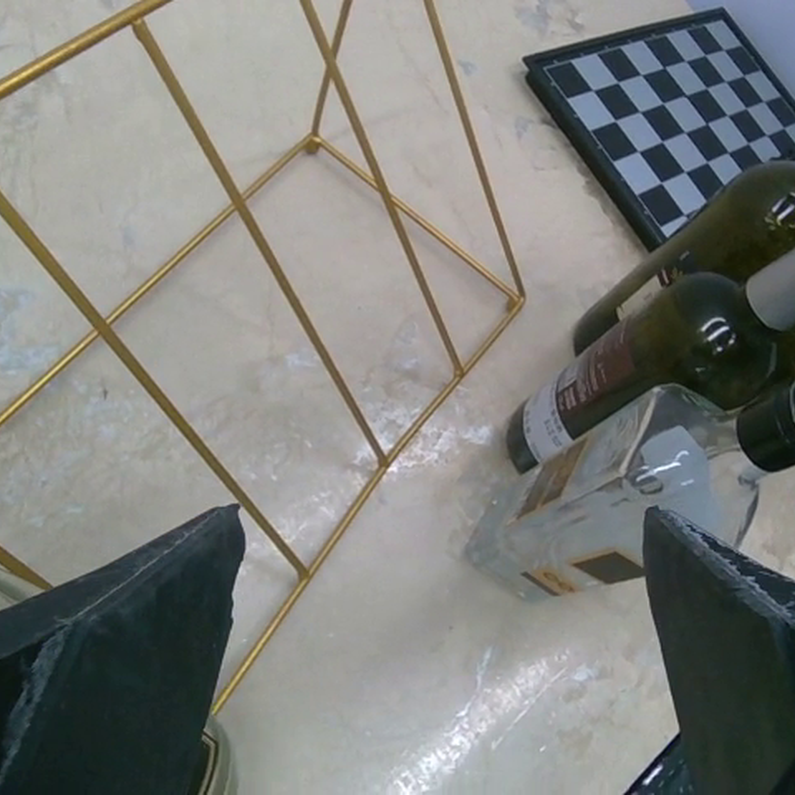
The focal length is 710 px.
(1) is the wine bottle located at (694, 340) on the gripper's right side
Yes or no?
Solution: yes
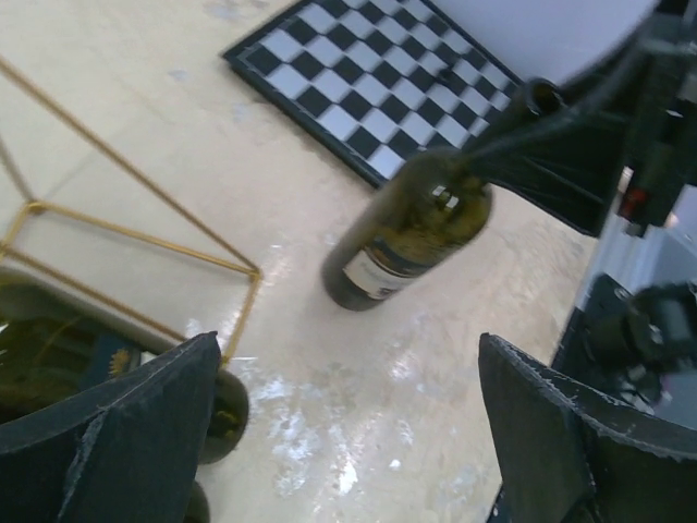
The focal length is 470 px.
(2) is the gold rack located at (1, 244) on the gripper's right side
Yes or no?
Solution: no
